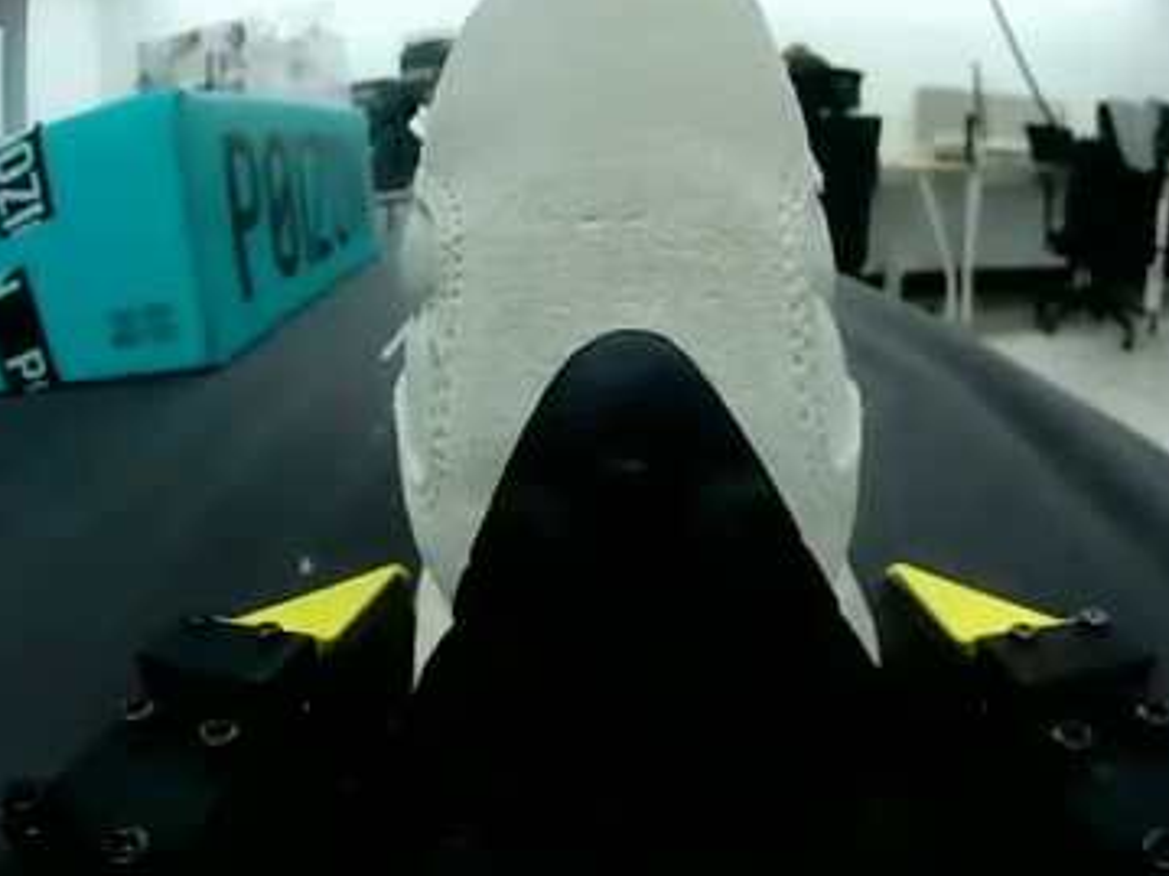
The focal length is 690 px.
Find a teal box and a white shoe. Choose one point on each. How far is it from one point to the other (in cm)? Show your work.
Teal box: pixel (131, 239), depth ≈ 29.6 cm
White shoe: pixel (617, 180), depth ≈ 9.6 cm
Gap in the image plane ≈ 28.1 cm
Depth gap = 29.6 - 9.6 = 20.0 cm
Distance = √(gap in the image plane² + depth gap²) = √(28.1² + 20.0²) = 34.5 cm
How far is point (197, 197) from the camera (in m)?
0.311
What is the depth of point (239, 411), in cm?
26.8
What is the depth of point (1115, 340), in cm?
271.8
